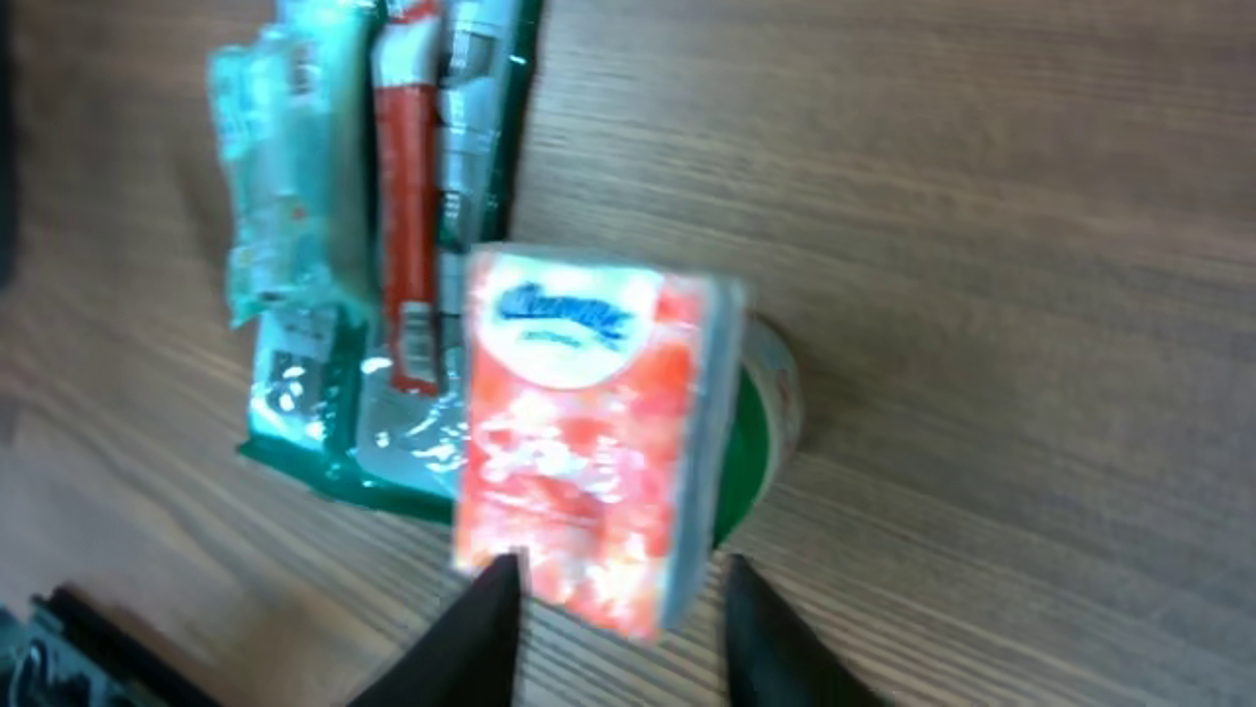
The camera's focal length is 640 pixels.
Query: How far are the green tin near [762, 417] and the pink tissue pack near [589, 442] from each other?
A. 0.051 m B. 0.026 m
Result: A. 0.051 m
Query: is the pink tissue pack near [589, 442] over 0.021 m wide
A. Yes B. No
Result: A. Yes
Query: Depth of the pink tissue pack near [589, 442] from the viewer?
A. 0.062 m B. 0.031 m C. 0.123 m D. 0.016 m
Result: C. 0.123 m
